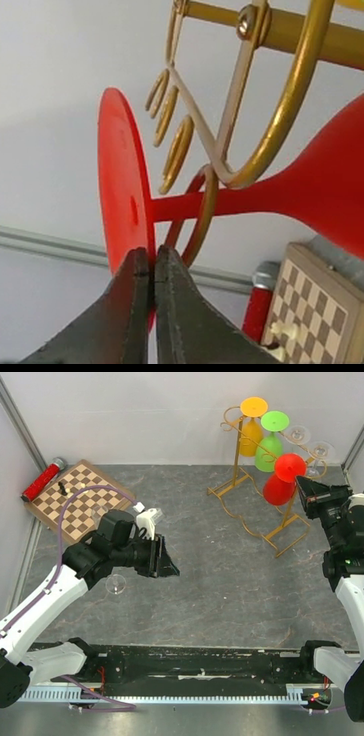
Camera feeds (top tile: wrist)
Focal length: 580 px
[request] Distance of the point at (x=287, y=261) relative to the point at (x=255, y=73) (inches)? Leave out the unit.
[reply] 15.8
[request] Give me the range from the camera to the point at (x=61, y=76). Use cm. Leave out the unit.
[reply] 69.4
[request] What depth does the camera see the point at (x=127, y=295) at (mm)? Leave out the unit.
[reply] 106
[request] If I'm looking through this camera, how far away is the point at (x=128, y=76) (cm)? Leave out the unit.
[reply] 68.1
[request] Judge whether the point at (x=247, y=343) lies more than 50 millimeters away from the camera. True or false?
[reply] true
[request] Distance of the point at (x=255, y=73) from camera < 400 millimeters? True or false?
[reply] false
